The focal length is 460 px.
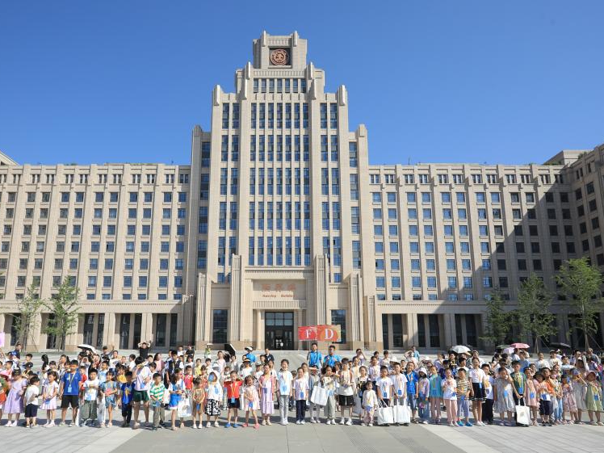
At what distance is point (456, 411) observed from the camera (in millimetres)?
15509

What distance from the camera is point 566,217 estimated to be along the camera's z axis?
7286cm

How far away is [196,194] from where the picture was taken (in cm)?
6952

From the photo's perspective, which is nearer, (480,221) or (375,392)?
(375,392)

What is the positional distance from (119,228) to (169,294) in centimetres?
1294

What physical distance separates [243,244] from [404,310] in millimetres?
25119

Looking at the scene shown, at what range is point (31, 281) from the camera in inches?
2582

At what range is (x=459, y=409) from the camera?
52.5 ft

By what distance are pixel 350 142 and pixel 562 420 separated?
2286 inches

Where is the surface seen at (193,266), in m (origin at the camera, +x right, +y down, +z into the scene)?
(-16.05, 5.82, 66.96)

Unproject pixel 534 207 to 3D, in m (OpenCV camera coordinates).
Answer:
(35.56, -2.87, 73.38)

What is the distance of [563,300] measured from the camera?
69.6m

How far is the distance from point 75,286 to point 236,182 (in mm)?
27998

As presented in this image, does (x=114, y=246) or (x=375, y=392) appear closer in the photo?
(x=375, y=392)

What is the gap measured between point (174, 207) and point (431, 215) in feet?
130

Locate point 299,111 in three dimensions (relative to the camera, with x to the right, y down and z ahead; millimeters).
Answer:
(-523, -17719, 71243)

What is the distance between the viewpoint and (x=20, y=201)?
68107mm

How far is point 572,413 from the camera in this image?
16.7m

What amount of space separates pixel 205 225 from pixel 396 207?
29351mm

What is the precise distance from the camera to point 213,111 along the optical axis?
70.4 meters
